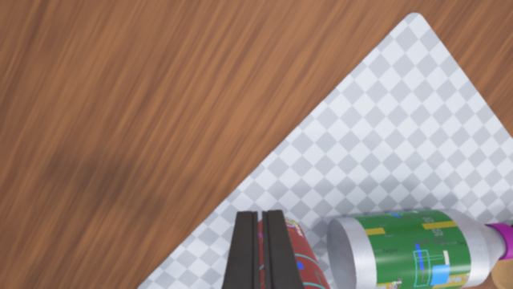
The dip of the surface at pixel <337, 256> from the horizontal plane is 90 deg.
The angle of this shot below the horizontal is 74 deg.
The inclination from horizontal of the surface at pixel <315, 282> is 90 deg.
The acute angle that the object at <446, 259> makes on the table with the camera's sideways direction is 2 deg.
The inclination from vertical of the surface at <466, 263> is 77 deg.
